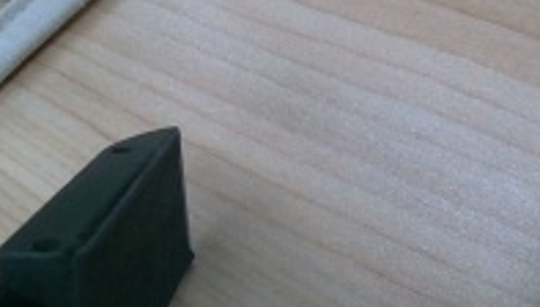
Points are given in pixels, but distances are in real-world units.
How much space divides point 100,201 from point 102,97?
0.202 feet

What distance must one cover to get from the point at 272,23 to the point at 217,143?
0.103ft

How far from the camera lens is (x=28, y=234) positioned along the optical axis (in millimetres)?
67

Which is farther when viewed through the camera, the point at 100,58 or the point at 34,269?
the point at 100,58

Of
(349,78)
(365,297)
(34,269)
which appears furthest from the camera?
(349,78)

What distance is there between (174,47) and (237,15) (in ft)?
0.052

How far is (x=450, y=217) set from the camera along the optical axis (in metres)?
0.108

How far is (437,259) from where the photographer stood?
0.105 metres

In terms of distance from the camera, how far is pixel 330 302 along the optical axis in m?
0.104

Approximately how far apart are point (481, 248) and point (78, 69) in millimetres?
91

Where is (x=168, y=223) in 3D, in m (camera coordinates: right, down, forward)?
(-0.014, 0.010, 0.086)

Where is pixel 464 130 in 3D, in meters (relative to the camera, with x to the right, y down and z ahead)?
(0.039, -0.005, 0.115)

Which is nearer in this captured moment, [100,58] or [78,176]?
[78,176]

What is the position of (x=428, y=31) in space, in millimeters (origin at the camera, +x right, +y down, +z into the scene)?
(35, -27, 127)

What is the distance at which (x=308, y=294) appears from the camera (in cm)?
10.5

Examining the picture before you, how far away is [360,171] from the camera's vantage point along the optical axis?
11.4 centimetres

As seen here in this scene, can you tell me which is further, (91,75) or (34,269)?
(91,75)

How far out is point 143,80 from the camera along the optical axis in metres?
0.130

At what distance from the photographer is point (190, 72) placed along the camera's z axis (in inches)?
5.09

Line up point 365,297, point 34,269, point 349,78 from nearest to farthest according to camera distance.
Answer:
point 34,269 → point 365,297 → point 349,78

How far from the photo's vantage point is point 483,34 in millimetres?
125

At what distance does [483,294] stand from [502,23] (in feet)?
0.199
